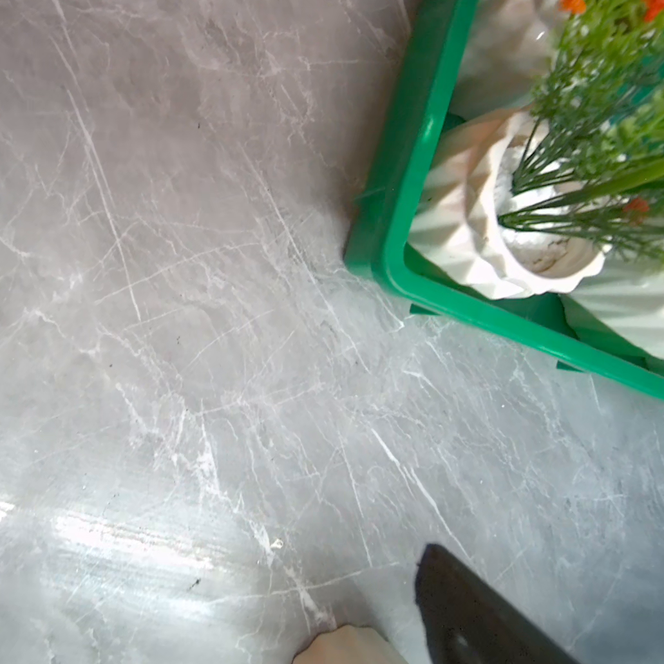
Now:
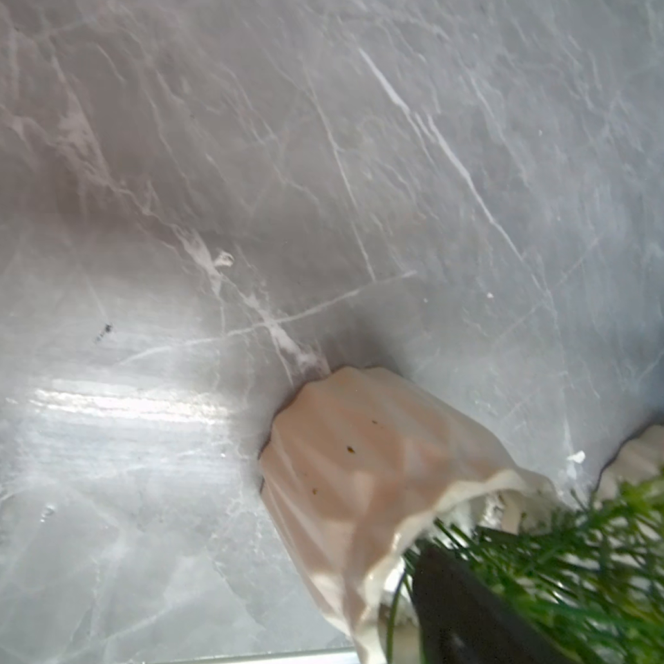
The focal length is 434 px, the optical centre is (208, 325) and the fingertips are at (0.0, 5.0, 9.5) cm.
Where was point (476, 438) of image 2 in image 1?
out of view
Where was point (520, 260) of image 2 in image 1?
[470, 561]
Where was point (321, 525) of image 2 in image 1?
out of view
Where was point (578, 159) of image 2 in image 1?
[506, 499]
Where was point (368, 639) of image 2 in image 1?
out of view
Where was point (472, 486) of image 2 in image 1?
out of view
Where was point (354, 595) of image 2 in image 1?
out of view
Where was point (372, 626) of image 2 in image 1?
out of view
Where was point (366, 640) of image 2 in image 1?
out of view
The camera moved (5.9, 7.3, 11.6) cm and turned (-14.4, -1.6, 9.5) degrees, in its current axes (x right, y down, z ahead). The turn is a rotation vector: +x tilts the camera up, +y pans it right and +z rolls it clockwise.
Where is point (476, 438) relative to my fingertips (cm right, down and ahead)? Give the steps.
Match in image 1: out of view, so can't triangulate
Depth by eye: about 14.6 cm
Right of the camera: about 9.1 cm
Down from the camera: about 3.6 cm
From the fingertips = (right, down, depth) - fingertips = (9.1, 3.6, 14.6) - (0.0, 5.0, 9.5) = (9.1, -1.4, 5.1) cm
Between the fingers? no
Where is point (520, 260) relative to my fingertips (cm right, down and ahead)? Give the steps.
Match in image 1: (470, 561)
Lens distortion: small, but non-square pixels can throw off triangulation
Depth by eye: about 21.0 cm
Right of the camera: about 15.2 cm
Down from the camera: about -2.9 cm
From the fingertips = (right, down, depth) - fingertips = (15.2, -2.9, 21.0) - (0.0, 5.0, 9.5) = (15.2, -7.9, 11.5) cm
Between the fingers? no
